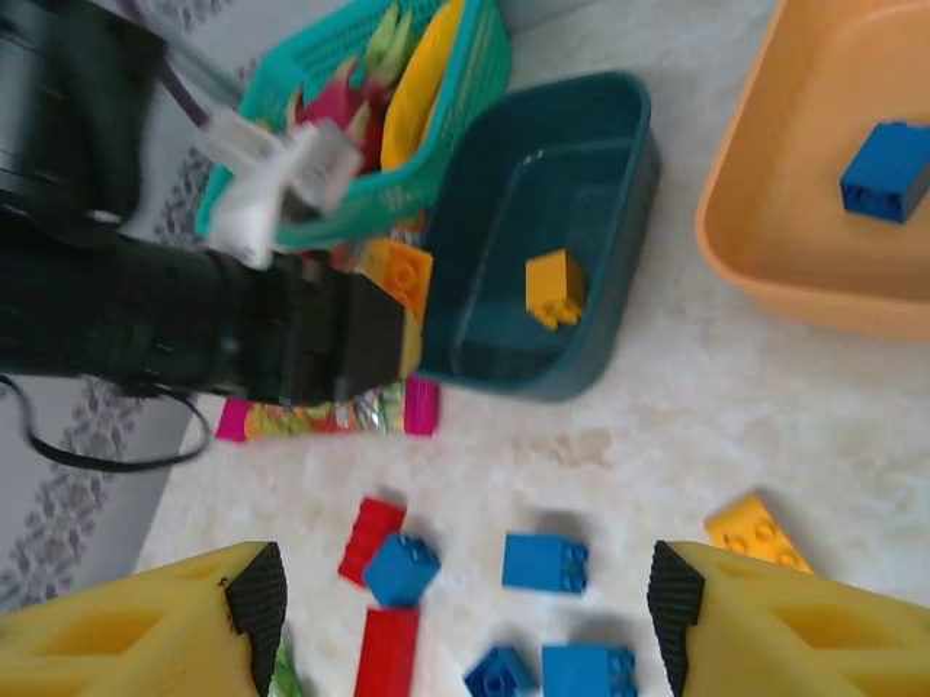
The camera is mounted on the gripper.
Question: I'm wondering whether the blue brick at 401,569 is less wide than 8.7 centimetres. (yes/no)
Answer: yes

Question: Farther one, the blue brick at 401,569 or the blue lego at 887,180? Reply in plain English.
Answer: When the blue brick at 401,569 and the blue lego at 887,180 are compared by camera distance, the farther is the blue brick.

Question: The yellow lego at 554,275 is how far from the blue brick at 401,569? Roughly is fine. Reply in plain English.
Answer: Measured in 3D, the distance from the blue brick at 401,569 to the yellow lego at 554,275 is 23 centimetres.

